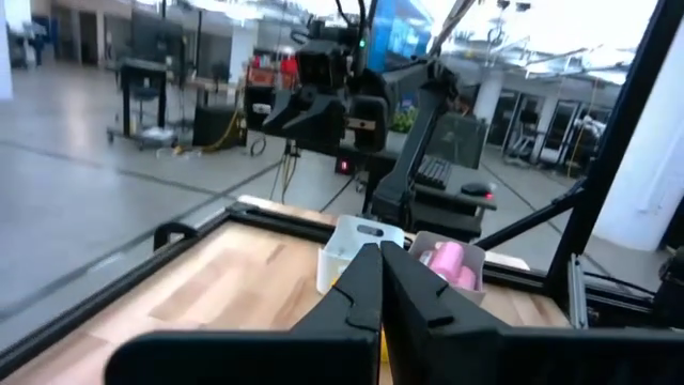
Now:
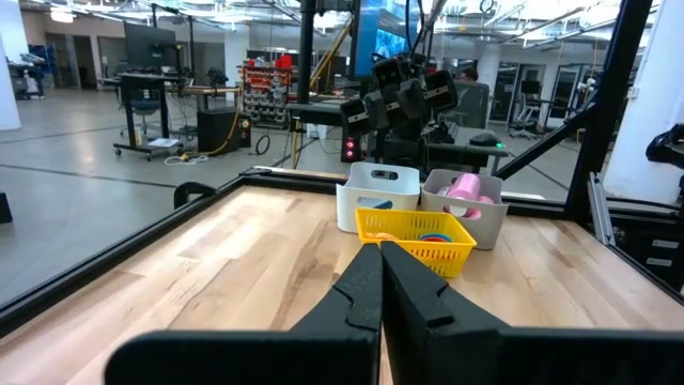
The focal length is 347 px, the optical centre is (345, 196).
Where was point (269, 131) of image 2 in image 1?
[266, 135]
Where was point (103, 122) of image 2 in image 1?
[99, 103]
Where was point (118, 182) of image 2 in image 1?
[107, 171]
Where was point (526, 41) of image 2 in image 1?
[529, 72]
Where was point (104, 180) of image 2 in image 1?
[93, 167]
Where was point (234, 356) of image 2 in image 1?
on the gripper
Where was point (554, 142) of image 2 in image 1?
[542, 219]
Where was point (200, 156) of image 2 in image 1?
[194, 150]
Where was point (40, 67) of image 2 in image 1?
[41, 39]
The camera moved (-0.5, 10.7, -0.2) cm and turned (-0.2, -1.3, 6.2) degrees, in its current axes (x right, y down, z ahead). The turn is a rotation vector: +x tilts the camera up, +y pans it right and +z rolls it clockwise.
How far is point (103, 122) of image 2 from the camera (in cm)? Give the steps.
Match in image 1: (99, 103)
Lens distortion: small
Without the rotation = (99, 103) rotated by (0.2, 1.3, -6.2) degrees = (102, 129)
Disparity in y = 129 - 122 = 7 px, too small to triangulate
Depth by eye ~ 495.8 cm
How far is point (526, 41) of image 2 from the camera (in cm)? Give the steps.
Match in image 1: (529, 72)
Lens distortion: small
Without the rotation = (529, 72) rotated by (0.2, 1.3, -6.2) degrees = (525, 49)
Disparity in y = 49 - 41 = 8 px, too small to triangulate
Depth by eye ~ 416.7 cm
